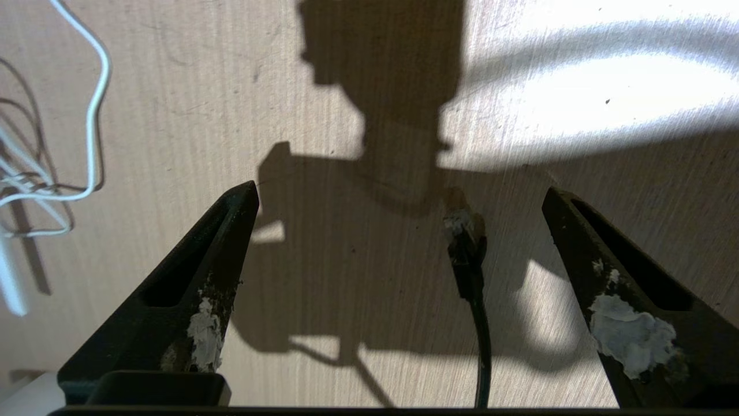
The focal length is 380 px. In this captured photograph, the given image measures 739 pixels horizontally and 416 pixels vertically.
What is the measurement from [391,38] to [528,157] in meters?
0.076

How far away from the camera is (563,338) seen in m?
0.188

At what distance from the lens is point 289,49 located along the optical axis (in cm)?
17.0

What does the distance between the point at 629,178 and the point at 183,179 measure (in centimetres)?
22.4

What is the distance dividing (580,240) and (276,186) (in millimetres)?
149

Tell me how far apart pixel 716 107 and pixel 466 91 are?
0.087m

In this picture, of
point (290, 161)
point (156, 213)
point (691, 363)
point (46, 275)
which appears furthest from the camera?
point (46, 275)

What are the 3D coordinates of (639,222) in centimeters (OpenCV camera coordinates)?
(11.2, 0.5, 15.4)

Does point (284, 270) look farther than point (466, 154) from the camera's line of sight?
Yes

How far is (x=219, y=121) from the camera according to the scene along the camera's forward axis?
19.7cm

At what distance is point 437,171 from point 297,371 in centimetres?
17.5

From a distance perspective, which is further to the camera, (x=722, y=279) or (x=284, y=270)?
(x=284, y=270)

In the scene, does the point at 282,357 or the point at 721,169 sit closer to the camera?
the point at 721,169

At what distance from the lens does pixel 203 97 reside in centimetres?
19.4

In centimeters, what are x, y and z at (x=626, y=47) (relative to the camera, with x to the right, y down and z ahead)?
(9.2, -5.8, 13.3)

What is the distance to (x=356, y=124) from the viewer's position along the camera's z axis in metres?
0.175

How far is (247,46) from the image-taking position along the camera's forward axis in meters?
0.175

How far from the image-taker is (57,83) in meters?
0.222

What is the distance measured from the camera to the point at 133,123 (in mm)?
217

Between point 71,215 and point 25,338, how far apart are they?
0.174 m

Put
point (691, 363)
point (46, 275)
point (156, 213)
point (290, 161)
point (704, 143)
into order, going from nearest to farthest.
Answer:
point (691, 363) → point (704, 143) → point (290, 161) → point (156, 213) → point (46, 275)

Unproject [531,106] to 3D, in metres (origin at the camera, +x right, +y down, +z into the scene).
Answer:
(0.065, -0.042, 0.149)

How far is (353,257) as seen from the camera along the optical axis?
20.6cm
